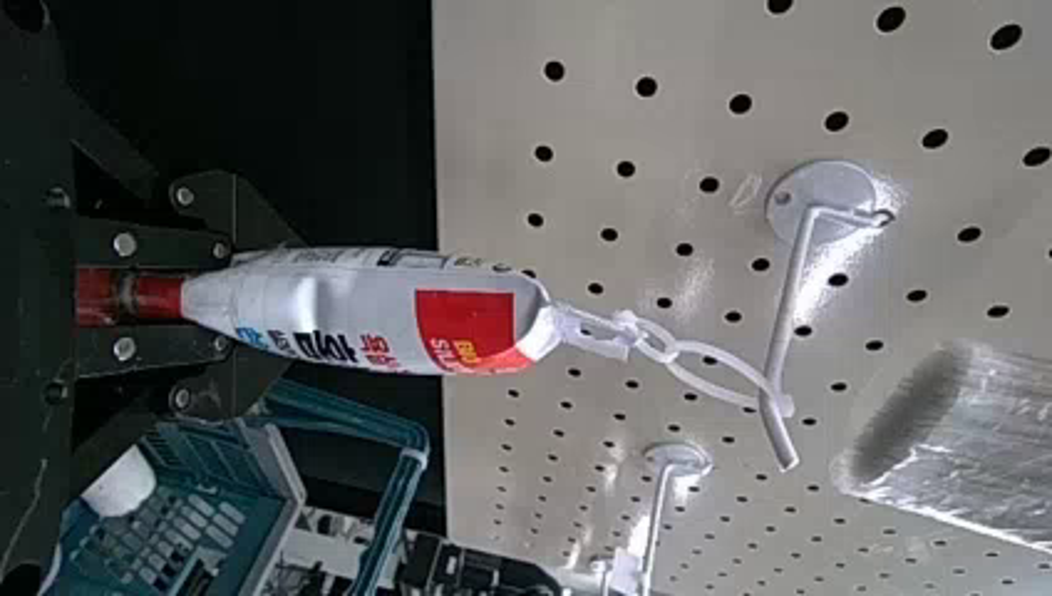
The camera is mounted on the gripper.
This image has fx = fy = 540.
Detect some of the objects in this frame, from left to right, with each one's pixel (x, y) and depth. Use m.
white metal hook: [668, 460]; 0.301 m
white metal hook: [834, 192]; 0.175 m

